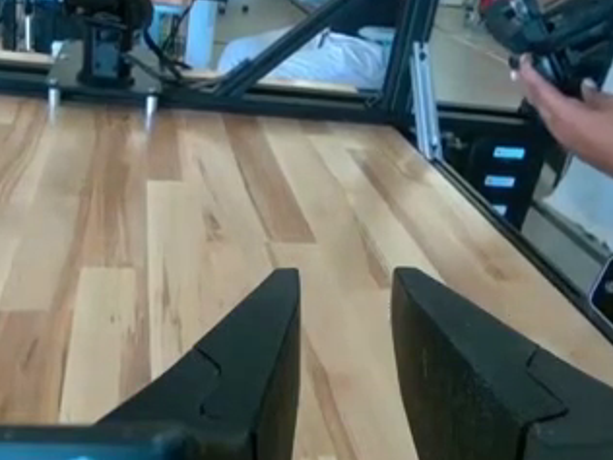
Let me know the depth of the spot at column 136, row 274.
Answer: 42.7 cm
Let me know the depth of the spot at column 412, row 136.
Answer: 80.7 cm
Let me know the depth of the spot at column 97, row 173.
Answer: 55.3 cm
Let me know the depth of the spot at column 278, row 418.
Answer: 7.6 cm
Let me know the depth of the spot at column 485, row 377.
Answer: 7.0 cm
Let me know the depth of the spot at column 33, row 117.
Answer: 64.4 cm
